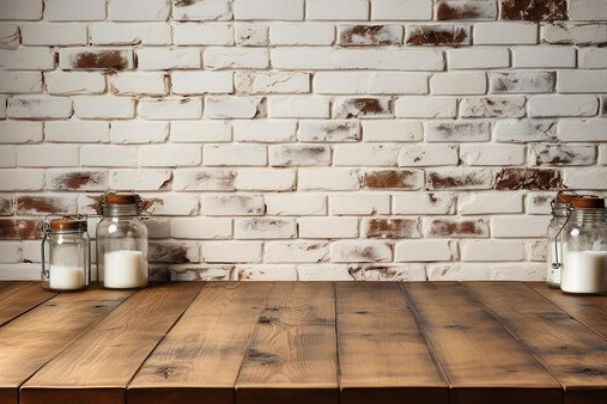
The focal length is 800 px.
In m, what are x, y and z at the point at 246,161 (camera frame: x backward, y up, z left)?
(-2.36, 0.12, 0.17)

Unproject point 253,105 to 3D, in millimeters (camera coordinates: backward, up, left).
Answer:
(-2356, 284, 148)

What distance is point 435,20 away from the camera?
2.34 metres

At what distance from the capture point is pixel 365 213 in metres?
2.36

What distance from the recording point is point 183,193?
2.38 m

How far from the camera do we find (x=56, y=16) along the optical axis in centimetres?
236

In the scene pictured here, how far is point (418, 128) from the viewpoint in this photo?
7.70 feet

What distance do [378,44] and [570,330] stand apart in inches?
41.4

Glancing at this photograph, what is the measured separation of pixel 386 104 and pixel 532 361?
1107 millimetres

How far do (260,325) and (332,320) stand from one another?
166 mm

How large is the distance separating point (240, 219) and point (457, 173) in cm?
66

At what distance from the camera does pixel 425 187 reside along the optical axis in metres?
2.35

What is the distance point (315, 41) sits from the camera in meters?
2.35

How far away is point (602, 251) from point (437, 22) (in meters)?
0.81

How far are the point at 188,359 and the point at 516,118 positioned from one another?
1.33 meters

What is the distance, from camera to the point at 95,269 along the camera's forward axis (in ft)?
7.83

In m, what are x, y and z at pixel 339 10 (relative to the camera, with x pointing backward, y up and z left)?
(-2.34, 0.56, -0.11)

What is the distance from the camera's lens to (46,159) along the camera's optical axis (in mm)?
2382

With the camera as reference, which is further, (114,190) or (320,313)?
(114,190)

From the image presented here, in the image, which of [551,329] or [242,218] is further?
[242,218]

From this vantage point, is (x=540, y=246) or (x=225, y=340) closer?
(x=225, y=340)
